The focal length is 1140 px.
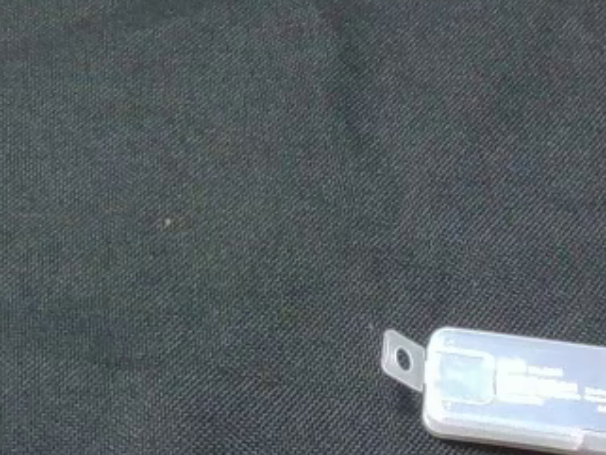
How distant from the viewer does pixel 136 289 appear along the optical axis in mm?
387

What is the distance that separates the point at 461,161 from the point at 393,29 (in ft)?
0.227

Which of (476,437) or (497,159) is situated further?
(497,159)

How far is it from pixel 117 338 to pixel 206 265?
1.63 inches

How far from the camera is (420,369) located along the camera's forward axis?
363 mm

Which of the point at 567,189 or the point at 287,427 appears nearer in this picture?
the point at 287,427

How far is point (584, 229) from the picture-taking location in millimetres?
417

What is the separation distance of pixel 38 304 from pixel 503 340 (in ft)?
0.503

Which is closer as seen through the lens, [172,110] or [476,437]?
[476,437]

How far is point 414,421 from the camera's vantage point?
0.367 metres

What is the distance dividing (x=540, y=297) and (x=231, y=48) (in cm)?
15.4

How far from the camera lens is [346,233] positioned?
40.7 cm

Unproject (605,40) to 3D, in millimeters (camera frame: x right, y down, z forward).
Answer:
(120, -74, 470)

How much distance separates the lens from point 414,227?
411mm

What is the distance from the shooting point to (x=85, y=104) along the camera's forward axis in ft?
1.412

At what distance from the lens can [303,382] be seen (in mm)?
372

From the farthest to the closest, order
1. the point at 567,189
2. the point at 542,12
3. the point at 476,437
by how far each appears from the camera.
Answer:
the point at 542,12, the point at 567,189, the point at 476,437

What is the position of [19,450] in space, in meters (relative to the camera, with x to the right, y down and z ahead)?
(-0.088, 0.069, 0.351)

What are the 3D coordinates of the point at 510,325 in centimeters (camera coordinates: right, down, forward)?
(7.0, 3.3, 39.1)

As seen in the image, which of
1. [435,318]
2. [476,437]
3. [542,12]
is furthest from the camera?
[542,12]

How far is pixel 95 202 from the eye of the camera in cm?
40.6

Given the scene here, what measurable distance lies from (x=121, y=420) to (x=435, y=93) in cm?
17.9

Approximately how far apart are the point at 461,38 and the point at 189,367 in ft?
0.598
